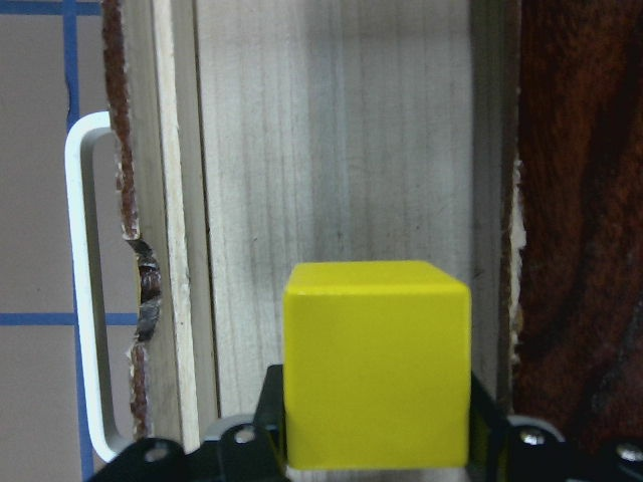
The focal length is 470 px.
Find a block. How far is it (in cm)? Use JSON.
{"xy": [378, 330], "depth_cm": 12.5}
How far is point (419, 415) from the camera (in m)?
0.126
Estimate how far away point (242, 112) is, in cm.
24.5
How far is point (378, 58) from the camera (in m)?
0.246
